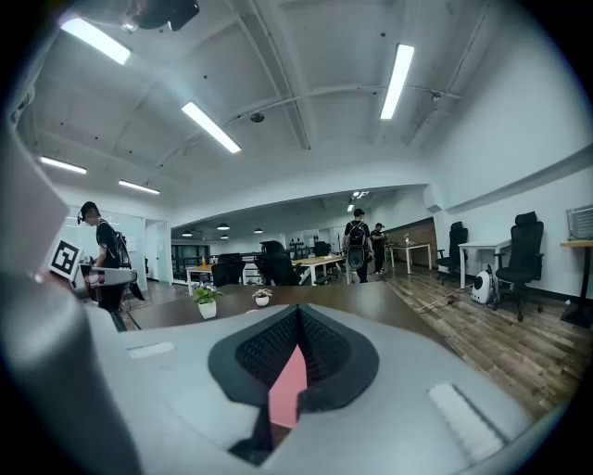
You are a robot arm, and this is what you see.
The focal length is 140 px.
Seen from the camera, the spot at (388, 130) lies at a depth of 2.3 metres.
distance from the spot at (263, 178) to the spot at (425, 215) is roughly 4.3 metres
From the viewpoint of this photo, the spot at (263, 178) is 3.3 metres away.
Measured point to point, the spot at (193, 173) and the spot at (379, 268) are 6.4 metres apart.
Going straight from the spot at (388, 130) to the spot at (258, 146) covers 3.0 metres.
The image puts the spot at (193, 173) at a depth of 3.6 metres.
